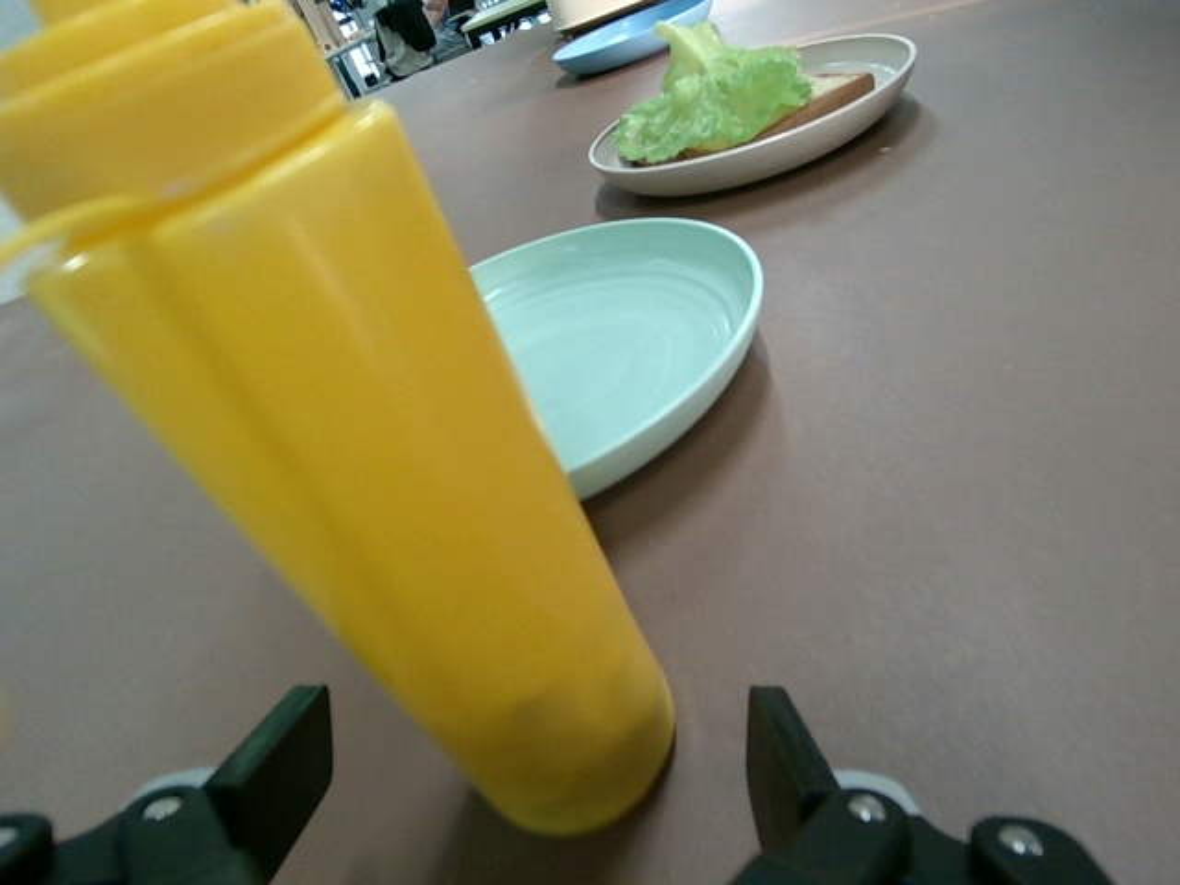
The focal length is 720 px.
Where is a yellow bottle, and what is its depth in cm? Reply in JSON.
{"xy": [260, 281], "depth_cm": 7.8}
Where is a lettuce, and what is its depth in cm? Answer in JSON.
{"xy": [727, 93], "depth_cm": 40.3}
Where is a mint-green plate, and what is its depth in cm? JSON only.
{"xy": [624, 318], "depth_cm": 31.0}
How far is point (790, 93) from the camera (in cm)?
39.6
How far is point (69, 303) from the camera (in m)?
0.072
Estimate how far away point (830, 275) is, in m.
0.289
